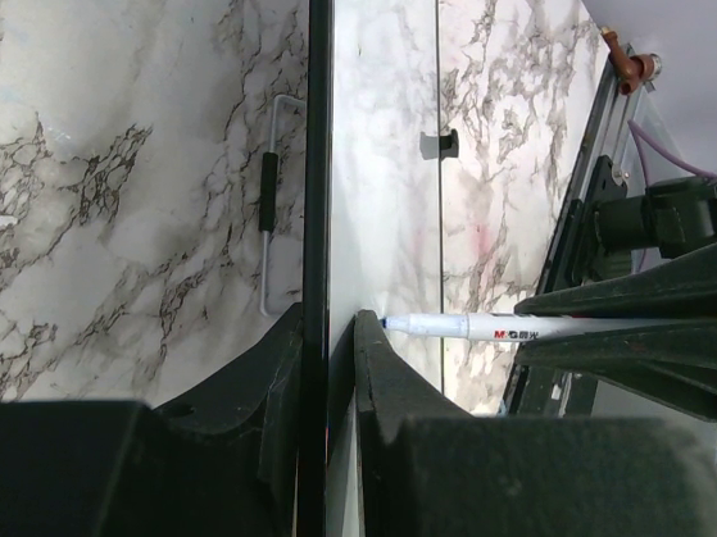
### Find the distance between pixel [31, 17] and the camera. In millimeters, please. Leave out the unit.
255

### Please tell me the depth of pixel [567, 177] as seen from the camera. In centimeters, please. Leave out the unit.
59.3

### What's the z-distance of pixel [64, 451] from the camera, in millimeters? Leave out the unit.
32

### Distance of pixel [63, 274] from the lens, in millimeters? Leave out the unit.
255

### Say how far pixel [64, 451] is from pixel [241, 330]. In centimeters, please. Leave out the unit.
28.9

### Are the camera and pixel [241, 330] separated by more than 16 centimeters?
Yep.

